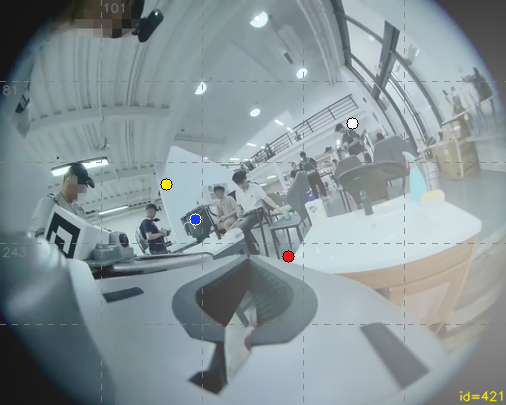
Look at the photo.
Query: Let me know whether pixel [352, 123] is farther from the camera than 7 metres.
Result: No.
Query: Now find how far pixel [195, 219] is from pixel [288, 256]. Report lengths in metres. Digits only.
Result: 1.81
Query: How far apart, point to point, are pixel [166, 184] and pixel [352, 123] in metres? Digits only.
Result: 7.14
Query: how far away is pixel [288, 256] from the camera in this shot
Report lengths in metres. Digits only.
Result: 1.30
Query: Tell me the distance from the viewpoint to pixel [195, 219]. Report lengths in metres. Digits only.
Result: 2.22
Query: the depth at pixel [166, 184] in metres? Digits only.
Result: 2.63
